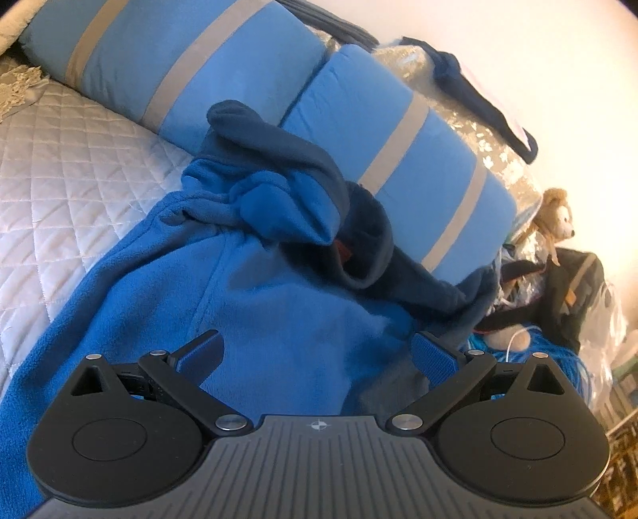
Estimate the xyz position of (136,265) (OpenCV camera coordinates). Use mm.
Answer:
(-143, 0, 201)

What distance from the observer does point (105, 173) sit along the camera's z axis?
271 mm

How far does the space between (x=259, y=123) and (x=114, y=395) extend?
1.012ft

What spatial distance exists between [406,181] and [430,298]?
0.229m

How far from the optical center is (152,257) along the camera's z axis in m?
0.218

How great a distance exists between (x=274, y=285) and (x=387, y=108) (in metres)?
0.386

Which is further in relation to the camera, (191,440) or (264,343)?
(264,343)

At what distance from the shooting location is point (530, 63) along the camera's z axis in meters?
0.550

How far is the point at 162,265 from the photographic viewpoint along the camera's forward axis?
0.199m

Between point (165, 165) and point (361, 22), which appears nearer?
point (165, 165)

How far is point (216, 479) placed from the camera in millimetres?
42

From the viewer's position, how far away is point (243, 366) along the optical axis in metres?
0.208

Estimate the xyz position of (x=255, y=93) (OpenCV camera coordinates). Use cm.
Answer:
(-10.2, -27.9, 41.6)

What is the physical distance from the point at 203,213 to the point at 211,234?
25mm

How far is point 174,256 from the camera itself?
0.212 meters

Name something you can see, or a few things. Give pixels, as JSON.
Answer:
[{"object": "quilted bed", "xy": [72, 168]}]

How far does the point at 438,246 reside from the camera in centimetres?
56.4

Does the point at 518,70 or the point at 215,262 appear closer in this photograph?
the point at 215,262
